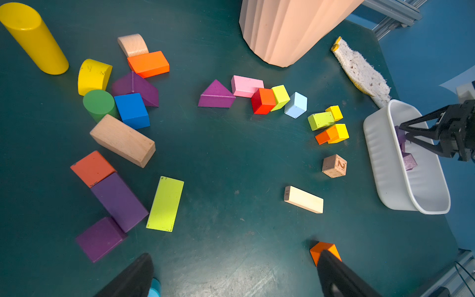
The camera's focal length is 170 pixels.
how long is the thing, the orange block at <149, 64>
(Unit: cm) 5.0 centimeters or so.
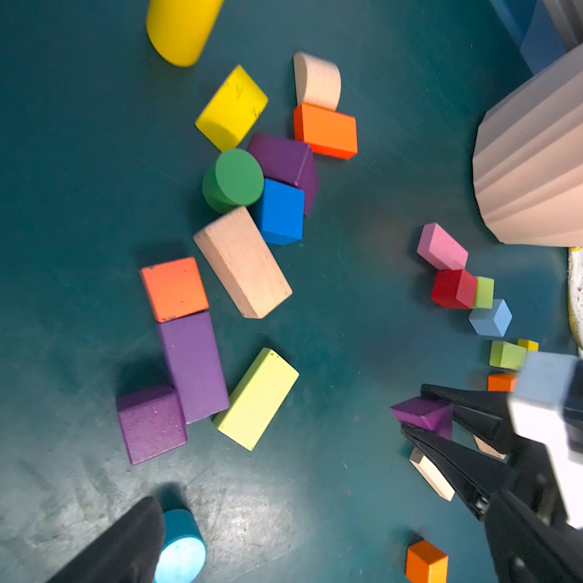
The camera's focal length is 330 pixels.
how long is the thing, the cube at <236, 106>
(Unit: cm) 4.6 centimeters or so.
